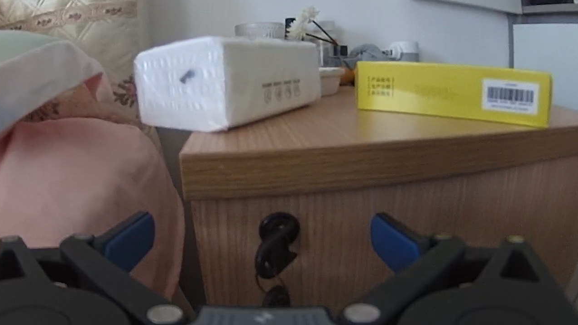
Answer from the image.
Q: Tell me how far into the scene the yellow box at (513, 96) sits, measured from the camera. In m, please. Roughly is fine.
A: Estimated at 0.19m.
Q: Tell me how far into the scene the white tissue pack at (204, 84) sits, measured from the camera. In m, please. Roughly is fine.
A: Estimated at 0.20m.
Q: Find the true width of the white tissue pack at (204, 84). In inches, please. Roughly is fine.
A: I'd say 2in.
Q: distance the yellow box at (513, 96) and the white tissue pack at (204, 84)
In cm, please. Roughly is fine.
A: Approximately 21cm.
